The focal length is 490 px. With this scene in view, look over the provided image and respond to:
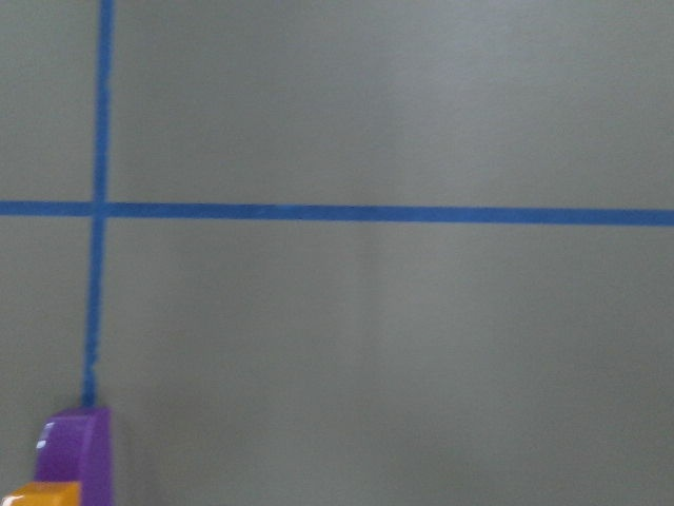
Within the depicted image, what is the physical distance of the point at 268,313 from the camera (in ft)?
1.032

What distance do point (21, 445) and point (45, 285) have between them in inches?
4.27

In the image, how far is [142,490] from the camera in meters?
0.318

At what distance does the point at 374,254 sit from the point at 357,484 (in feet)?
0.482

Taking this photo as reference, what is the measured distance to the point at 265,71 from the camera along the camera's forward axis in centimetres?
31.6

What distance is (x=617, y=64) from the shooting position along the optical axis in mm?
306

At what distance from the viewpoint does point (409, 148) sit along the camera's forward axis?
0.312 metres

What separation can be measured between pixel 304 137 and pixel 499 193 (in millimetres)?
129

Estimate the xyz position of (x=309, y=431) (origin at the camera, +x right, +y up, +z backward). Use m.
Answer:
(-0.019, -0.116, -0.312)

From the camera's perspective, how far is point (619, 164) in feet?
1.002

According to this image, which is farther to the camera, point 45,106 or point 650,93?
point 45,106

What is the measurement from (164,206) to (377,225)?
0.458ft

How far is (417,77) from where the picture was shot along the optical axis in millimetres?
312

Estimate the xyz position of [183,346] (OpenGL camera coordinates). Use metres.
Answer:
(-0.101, -0.062, -0.318)

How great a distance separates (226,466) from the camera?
0.315m

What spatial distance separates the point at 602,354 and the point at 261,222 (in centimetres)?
23.1

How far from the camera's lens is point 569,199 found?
307 millimetres

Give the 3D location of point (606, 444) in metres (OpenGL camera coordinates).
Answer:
(0.168, -0.121, -0.304)

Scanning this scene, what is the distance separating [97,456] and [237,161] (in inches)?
8.04
